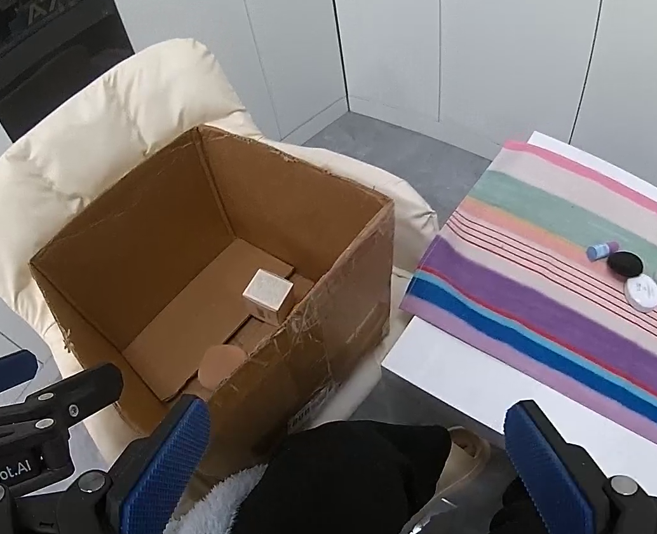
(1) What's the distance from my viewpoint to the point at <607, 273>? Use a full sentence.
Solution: The depth of the point at <607, 273> is 43.2 centimetres.
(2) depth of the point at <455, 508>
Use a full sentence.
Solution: The camera sees the point at <455, 508> at a depth of 65.7 centimetres.
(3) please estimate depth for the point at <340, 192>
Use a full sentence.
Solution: The point at <340, 192> is at a depth of 36.9 centimetres.
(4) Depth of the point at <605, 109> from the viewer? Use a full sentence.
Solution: The distance between the camera and the point at <605, 109> comes out to 82.0 centimetres.
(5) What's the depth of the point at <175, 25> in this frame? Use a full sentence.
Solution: From the viewpoint of this photo, the point at <175, 25> is 84.1 centimetres away.
